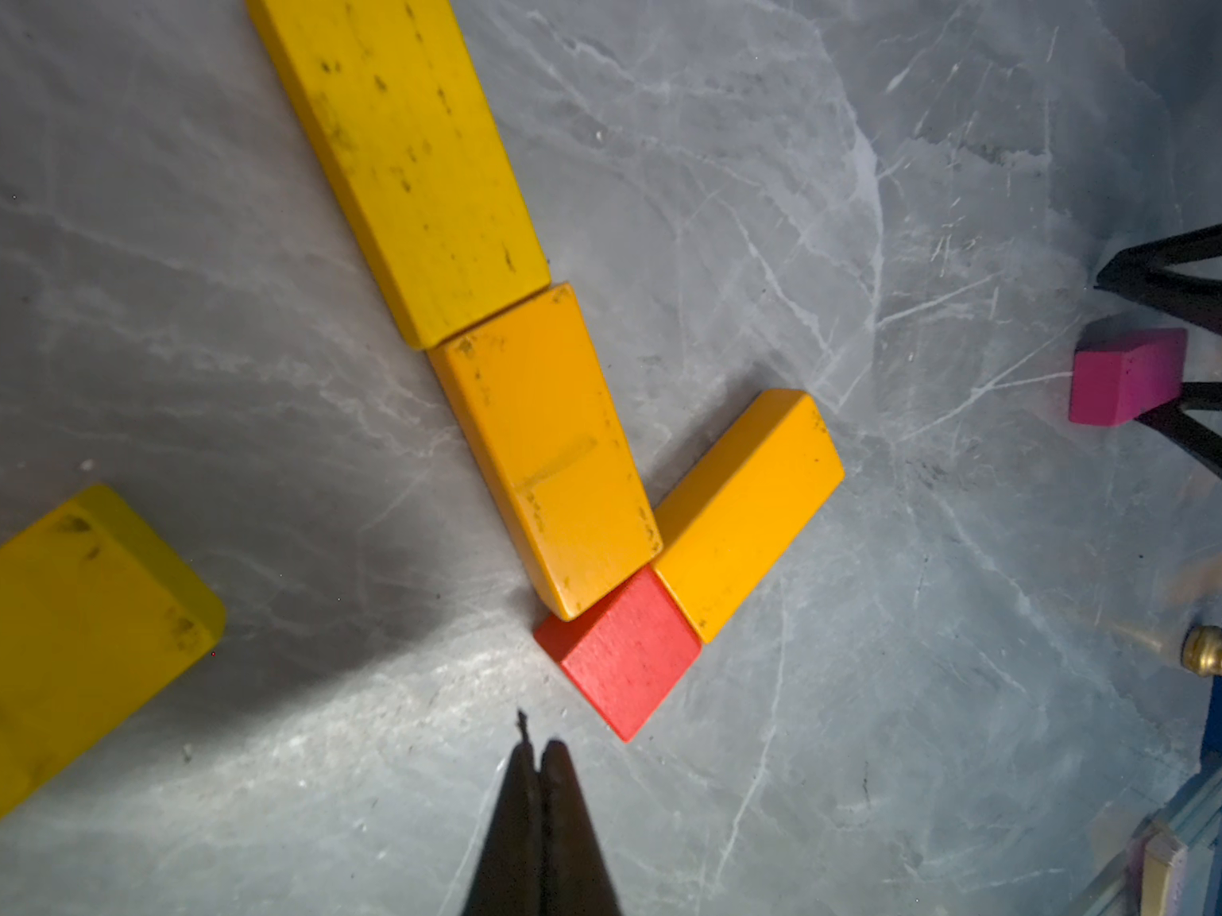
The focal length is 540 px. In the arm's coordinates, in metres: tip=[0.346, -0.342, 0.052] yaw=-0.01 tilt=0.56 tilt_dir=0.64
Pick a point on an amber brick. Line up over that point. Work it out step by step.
Amber brick: at (545, 446)
Where the gripper would land: (479, 680)
Gap right in the image ≈ 0.009 m
Gap up in the image ≈ 0.053 m
Image right, in the arm's axes = (cos(yaw), sin(yaw)) = (cos(-0.01), sin(-0.01)) = (1.000, -0.010)
Image up, in the arm's axes = (-sin(yaw), cos(yaw)) = (0.010, 1.000)
Move = gap right × image right + gap up × image up = 0.009 × (1.000, -0.010) + 0.053 × (0.010, 1.000) = (0.010, 0.053) m
Goal = tip + move = (0.346, -0.342) + (0.010, 0.053) = (0.356, -0.289) m
Length of the move = √(0.010² + 0.053²) = 0.054 m
Lined up before the move (within 0.02 m)? 0.054 ≥ 0.02, so no
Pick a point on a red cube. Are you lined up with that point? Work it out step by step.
Red cube: at (622, 652)
Where the gripper would land: (479, 680)
Gap right in the image ≈ 0.030 m
Gap up in the image ≈ 0.006 m
Image right, in the arm's axes = (cos(yaw), sin(yaw)) = (cos(-0.01), sin(-0.01)) = (1.000, -0.010)
Image up, in the arm's axes = (-sin(yaw), cos(yaw)) = (0.010, 1.000)
Move = gap right × image right + gap up × image up = 0.030 × (1.000, -0.010) + 0.006 × (0.010, 1.000) = (0.030, 0.006) m
Goal = tip + move = (0.346, -0.342) + (0.030, 0.006) = (0.376, -0.336) m
Length of the move = √(0.030² + 0.006²) = 0.031 m
Lined up (within 0.02 m)? 0.031 ≥ 0.02, so no
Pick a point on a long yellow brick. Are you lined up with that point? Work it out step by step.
Long yellow brick: at (407, 157)
Where the gripper would land: (479, 680)
Gap right in the image ≈ -0.016 m
Gap up in the image ≈ 0.100 m
Image right, in the arm's axes = (cos(yaw), sin(yaw)) = (cos(-0.01), sin(-0.01)) = (1.000, -0.010)
Image up, in the arm's axes = (-sin(yaw), cos(yaw)) = (0.010, 1.000)
Move = gap right × image right + gap up × image up = -0.016 × (1.000, -0.010) + 0.100 × (0.010, 1.000) = (-0.015, 0.100) m
Goal = tip + move = (0.346, -0.342) + (-0.015, 0.100) = (0.331, -0.242) m
Length of the move = √((-0.015)² + 0.100²) = 0.101 m
Lined up (within 0.02 m)? 0.101 ≥ 0.02, so no
